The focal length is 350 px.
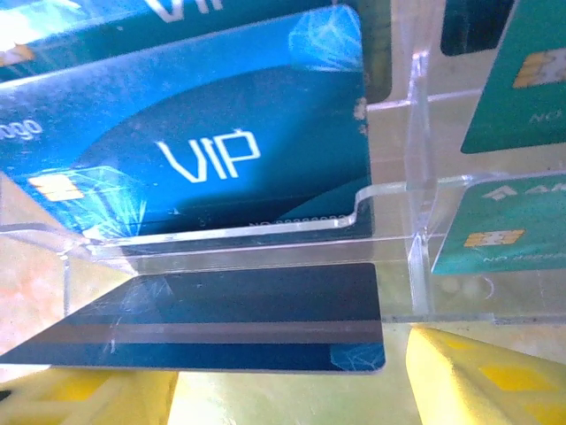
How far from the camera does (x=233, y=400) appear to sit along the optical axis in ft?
0.371

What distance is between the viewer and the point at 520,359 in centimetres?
7.2

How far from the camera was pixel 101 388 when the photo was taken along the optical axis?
67 mm

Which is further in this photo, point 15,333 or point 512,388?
point 15,333

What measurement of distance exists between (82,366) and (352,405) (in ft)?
0.249

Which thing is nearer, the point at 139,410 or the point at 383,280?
the point at 139,410

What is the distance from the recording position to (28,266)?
14.4 centimetres

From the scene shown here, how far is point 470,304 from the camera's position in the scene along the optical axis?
0.333 feet

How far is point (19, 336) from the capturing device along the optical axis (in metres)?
0.139

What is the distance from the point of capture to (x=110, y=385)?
0.067 m

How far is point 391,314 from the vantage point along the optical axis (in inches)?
4.20

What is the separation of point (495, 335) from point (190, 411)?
0.328 ft

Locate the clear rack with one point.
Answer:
[416,186]

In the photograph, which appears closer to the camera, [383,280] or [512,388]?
[512,388]

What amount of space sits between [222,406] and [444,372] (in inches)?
2.95

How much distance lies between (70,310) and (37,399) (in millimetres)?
83

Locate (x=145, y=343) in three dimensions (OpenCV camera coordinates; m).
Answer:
(-0.031, 0.029, 0.076)

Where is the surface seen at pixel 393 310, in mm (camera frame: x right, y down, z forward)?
(34, 30, 107)
